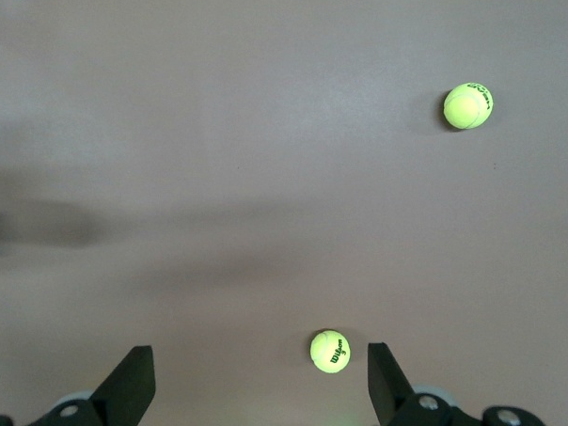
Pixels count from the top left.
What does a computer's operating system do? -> It manages the computer's hardware and lets other programs run.
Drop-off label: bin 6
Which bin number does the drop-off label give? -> The label gives bin 6.
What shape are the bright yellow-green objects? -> Round, like spheres
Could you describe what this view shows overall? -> Two bright yellow-green tennis balls rest on a plain greyish surface, one near the upper right and one near the bottom. Two dark gripper fingers reach in from the bottom edge, and soft shadows fall across the left side.
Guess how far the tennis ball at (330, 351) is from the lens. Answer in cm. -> 60.4 cm
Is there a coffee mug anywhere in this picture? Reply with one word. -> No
